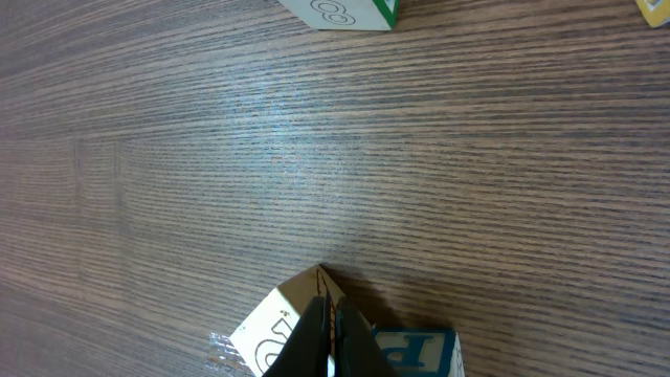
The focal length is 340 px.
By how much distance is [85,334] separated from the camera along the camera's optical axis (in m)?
0.197

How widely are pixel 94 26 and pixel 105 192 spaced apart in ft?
0.289

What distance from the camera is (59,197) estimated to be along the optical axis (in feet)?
0.658

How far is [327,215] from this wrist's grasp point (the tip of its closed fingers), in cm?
4.0

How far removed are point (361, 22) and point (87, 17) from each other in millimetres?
163

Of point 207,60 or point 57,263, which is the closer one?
point 207,60

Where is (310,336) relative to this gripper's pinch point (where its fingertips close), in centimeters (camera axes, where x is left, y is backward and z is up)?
(0.4, 2.6, 0.5)

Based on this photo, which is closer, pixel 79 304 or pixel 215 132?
pixel 215 132

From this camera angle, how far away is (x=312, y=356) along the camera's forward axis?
0.202 feet

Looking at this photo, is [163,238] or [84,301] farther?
[84,301]

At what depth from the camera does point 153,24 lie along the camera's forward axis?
16.0 cm

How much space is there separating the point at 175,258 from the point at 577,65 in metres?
0.172

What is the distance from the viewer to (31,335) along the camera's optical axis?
0.222m

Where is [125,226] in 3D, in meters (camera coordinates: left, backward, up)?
(0.108, -0.176, -0.020)

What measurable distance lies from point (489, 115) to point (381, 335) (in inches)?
3.09

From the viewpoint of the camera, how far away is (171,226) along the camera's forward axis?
162mm

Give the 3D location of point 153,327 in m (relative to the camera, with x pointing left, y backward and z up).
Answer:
(0.091, -0.172, -0.071)

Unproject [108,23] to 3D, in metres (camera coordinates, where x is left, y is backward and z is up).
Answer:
(0.115, -0.173, 0.085)

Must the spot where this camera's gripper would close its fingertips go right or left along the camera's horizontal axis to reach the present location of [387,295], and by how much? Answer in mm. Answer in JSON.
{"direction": "right", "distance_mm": 20}

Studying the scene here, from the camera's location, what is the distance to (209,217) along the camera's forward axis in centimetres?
15.1

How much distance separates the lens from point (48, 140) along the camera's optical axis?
0.664 ft

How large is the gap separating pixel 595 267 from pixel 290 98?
0.112m

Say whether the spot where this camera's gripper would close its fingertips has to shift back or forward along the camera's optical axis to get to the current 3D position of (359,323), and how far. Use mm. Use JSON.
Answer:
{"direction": "back", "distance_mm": 20}

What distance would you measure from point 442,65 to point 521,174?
4.1cm

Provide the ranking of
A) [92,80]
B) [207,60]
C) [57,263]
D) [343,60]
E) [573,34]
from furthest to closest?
[57,263]
[92,80]
[207,60]
[343,60]
[573,34]

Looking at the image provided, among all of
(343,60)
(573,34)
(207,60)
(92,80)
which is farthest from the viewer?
(92,80)

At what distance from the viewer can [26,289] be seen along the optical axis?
22.2 cm
